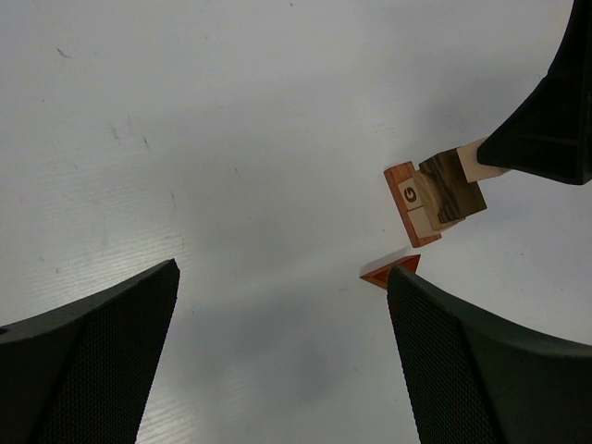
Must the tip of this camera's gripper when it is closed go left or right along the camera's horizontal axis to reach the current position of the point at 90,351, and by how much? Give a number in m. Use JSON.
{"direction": "left", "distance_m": 0.044}

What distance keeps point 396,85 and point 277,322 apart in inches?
11.69

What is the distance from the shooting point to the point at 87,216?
0.307m

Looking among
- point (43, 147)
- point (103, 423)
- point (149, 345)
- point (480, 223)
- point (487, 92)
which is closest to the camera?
point (103, 423)

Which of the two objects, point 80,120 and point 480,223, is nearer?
point 80,120

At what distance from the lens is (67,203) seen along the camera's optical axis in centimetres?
30.5

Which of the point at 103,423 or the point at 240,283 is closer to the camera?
the point at 103,423

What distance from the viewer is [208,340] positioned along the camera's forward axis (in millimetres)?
316

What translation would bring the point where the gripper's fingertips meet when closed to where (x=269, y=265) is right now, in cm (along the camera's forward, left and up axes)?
(19.3, 1.8, -2.2)

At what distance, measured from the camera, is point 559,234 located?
0.446 meters

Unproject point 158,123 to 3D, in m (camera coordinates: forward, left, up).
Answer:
(0.337, 0.127, 0.094)

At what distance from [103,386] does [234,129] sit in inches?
11.66

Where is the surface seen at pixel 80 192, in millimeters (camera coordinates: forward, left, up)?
(309, 184, 27)

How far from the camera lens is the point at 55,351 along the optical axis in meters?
0.075

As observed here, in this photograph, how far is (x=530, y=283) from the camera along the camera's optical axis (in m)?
0.421

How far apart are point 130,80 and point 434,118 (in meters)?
0.330

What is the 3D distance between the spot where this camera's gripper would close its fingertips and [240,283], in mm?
192

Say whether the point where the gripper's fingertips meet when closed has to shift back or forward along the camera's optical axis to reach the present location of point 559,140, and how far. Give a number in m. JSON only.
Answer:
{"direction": "forward", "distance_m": 0.060}

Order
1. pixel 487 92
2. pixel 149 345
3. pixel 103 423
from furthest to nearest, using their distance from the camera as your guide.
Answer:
pixel 487 92 > pixel 149 345 > pixel 103 423

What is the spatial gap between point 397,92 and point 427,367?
37.8 centimetres

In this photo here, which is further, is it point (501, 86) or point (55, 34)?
point (501, 86)

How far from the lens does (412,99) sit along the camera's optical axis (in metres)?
0.420

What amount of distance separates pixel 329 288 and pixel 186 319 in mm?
136

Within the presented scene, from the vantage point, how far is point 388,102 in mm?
411

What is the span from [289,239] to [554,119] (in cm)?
22.5

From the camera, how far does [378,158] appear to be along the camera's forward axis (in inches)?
15.54

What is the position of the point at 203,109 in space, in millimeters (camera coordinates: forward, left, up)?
(351, 88, 112)
